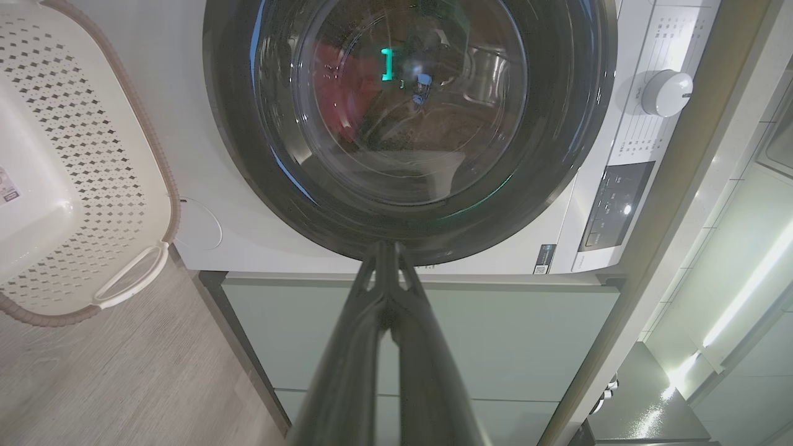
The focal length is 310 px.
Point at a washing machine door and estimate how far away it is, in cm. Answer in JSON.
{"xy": [272, 181], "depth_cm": 42.4}
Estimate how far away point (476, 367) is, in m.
0.681
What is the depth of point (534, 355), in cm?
64.9
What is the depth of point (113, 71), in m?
0.334
